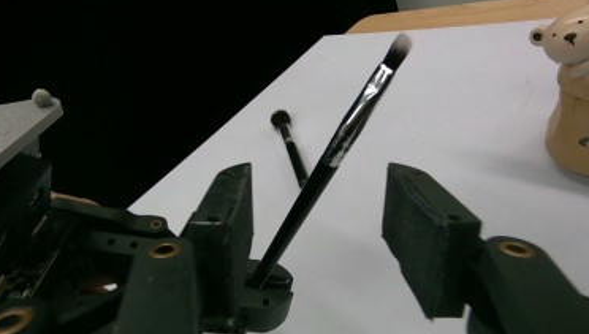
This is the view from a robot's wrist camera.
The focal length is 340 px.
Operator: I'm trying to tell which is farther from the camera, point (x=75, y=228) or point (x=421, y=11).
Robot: Point (x=421, y=11).
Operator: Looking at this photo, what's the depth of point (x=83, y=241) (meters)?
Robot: About 0.145 meters.
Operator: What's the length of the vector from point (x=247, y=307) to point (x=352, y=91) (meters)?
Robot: About 0.329 meters.
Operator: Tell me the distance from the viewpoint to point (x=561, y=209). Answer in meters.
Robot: About 0.202 meters.
